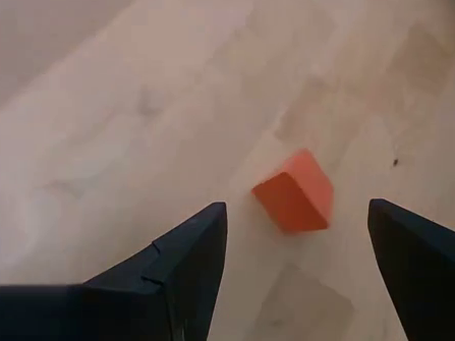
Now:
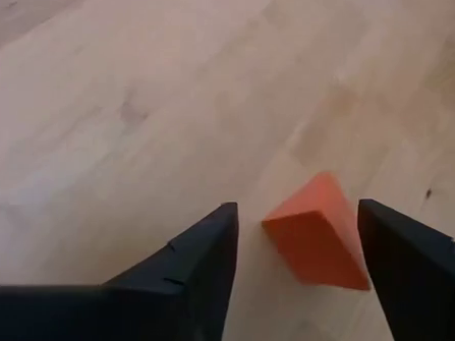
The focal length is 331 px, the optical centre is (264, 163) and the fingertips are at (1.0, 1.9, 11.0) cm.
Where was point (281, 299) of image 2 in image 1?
[267, 248]
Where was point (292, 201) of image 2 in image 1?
[276, 172]
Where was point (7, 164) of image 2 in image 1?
[60, 153]
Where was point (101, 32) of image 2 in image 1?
[121, 49]
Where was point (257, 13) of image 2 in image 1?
[241, 23]
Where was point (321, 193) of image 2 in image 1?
[299, 166]
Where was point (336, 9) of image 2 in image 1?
[308, 13]
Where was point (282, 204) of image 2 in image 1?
[267, 175]
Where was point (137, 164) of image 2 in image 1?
[153, 150]
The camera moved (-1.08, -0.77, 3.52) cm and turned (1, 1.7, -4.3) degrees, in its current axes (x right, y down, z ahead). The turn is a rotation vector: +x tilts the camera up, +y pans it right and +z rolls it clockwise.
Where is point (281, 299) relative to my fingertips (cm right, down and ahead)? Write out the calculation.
Match in image 1: (267, 248)
Lens distortion: small
Corrected for the turn = (267, 248) rotated by (-1, -1.7, 4.3) degrees = (251, 254)
Parallax in y = 254 - 299 = -45 px
Pixels from centre = 254 - 163 = 91 px
Depth = (focal length * move down - pixels from centre * move ahead) / parallax = (331 * (-0.77) - 91 * 3.52) / (-45) = (-254.87 - 320.32) / (-45) = -575.19 / (-45) = 12.8 cm
Right of the camera = (x - centre x) * depth / focal length = (281 - 264) * 12.8 / 331 = 0.7 cm
Down from the camera = (y - centre y) * depth / focal length = (299 - 163) * 12.8 / 331 = 5.3 cm
From the fingertips = (right, down, depth) - fingertips = (0.7, 5.3, 12.8) - (1.0, 1.9, 11.0) = (-0.3, 3.4, 1.8) cm
Between the fingers? no
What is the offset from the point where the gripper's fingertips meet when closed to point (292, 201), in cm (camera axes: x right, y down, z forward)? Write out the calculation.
Match in image 1: (276, 172)
Lens distortion: small
Corrected for the turn = (276, 172) rotated by (-1, -1.7, 4.3) degrees = (265, 178)
Parallax in x = 265 - 292 = -27 px
Pixels from centre = 265 - 264 = 1 px
Depth = (focal length * move right - pixels from centre * move ahead) / parallax = (331 * (-1.08) - 1 * 3.52) / (-27) = (-357.48 - 3.52) / (-27) = -361 / (-27) = 13.4 cm
Right of the camera = (x - centre x) * depth / focal length = (292 - 264) * 13.4 / 331 = 1.1 cm
Down from the camera = (y - centre y) * depth / focal length = (201 - 163) * 13.4 / 331 = 1.5 cm
From the fingertips = (right, down, depth) - fingertips = (1.1, 1.5, 13.4) - (1.0, 1.9, 11.0) = (0.1, -0.4, 2.4) cm
Between the fingers? no
